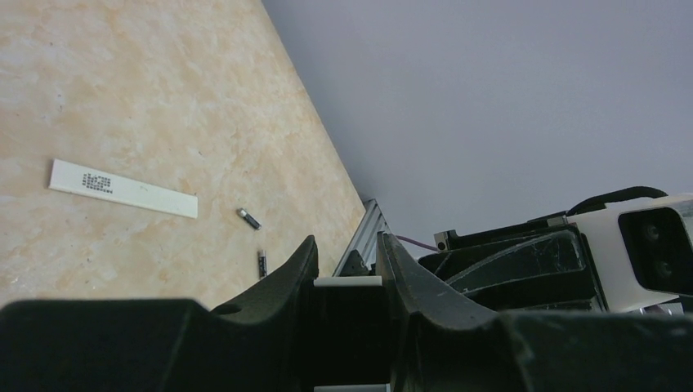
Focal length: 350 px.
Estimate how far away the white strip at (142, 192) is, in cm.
34.8
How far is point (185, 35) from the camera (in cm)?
50.5
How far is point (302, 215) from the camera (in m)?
0.634
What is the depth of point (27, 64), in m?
0.319
